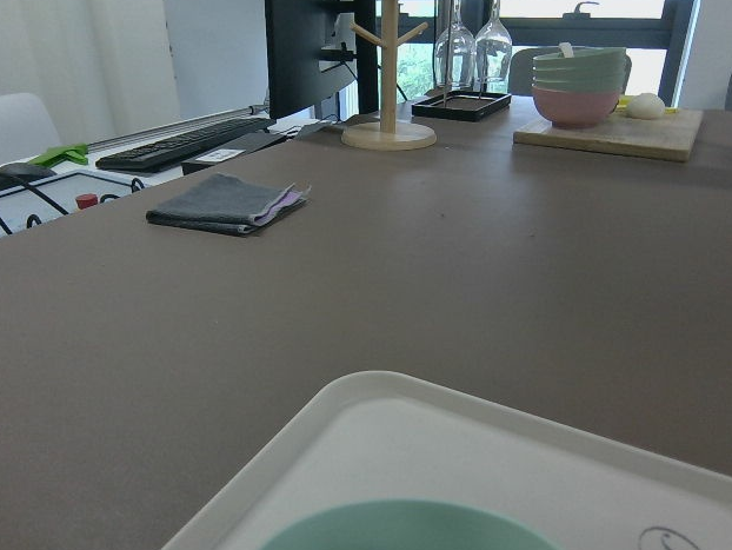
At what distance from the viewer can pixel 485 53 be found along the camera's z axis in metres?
1.119

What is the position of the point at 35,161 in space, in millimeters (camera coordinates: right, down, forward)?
(-662, -227, 1099)

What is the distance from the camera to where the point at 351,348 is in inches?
13.69

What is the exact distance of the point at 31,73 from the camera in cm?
236.0

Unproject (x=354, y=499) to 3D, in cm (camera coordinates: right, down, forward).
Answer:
(-0.5, 9.8, 23.9)

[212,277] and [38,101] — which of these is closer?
[212,277]

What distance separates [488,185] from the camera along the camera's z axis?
646mm

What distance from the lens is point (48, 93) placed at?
2.379m

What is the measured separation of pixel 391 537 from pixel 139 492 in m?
0.116

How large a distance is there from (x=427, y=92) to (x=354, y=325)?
39.16 inches

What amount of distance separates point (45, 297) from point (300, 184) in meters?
0.322

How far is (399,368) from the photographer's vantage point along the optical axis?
0.329m

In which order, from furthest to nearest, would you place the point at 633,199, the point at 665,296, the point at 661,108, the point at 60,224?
the point at 661,108
the point at 633,199
the point at 60,224
the point at 665,296

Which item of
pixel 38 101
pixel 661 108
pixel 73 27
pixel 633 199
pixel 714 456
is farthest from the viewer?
pixel 73 27

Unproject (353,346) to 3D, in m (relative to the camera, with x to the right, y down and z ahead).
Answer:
(-0.008, 0.046, 0.349)

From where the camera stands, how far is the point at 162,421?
0.289m

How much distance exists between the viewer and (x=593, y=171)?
69.0cm

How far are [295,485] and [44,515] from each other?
10.9 centimetres

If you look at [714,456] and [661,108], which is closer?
[714,456]

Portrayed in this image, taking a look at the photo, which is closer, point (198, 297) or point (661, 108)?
point (198, 297)

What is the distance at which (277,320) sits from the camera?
0.378m

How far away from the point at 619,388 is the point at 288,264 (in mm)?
267

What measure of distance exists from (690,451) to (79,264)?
457mm
